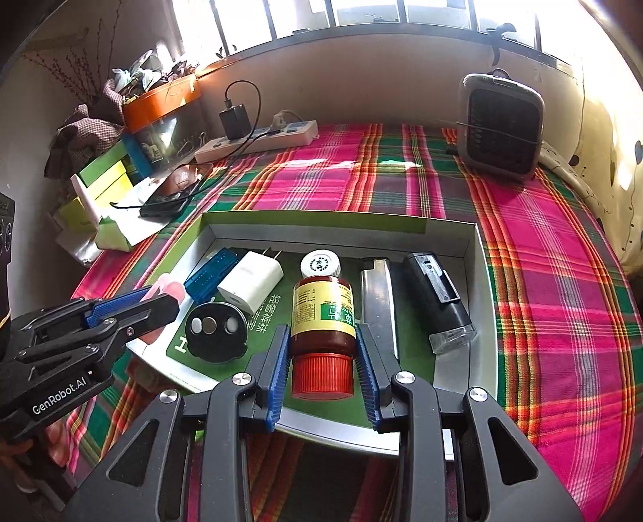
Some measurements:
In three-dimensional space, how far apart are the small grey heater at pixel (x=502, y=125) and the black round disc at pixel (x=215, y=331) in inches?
14.0

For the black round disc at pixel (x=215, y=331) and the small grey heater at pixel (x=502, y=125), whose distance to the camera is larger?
small grey heater

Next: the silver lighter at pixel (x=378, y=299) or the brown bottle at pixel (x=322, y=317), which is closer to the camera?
brown bottle

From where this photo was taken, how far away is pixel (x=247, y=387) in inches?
2.9

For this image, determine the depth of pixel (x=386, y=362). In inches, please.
3.4

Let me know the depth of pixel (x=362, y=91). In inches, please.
15.6

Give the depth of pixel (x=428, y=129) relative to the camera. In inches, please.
14.7

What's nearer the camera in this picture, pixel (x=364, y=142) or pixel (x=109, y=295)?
pixel (x=109, y=295)

